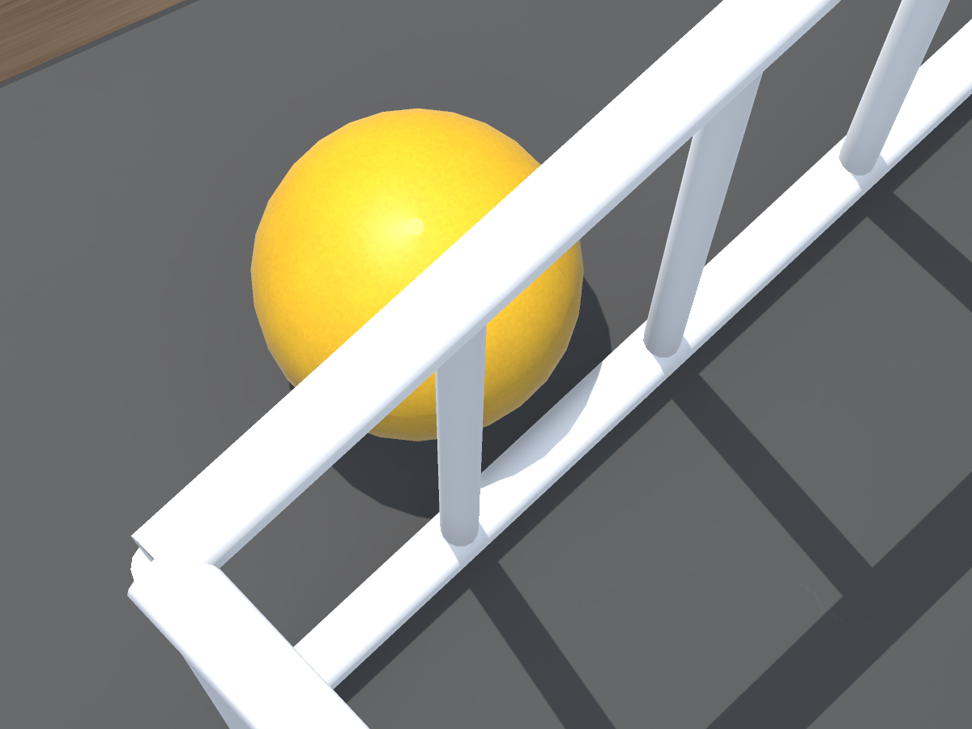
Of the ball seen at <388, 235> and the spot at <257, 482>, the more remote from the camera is the ball seen at <388, 235>.
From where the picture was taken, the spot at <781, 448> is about 53.8 cm away.
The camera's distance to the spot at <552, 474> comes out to 52.6 cm.
